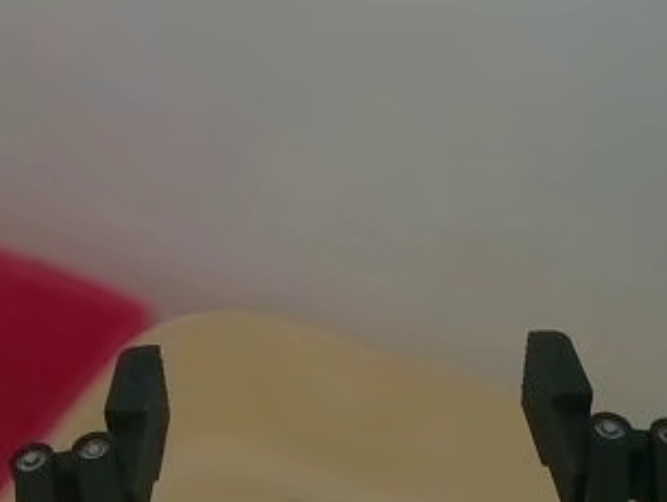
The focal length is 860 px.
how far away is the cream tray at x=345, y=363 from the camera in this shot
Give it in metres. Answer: 0.38
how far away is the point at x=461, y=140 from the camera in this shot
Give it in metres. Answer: 0.39
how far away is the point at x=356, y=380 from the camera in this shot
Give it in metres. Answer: 0.38
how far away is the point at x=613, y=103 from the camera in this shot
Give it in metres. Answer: 0.36
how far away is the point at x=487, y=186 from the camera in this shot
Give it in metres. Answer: 0.40
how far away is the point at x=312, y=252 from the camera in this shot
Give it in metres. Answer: 0.44
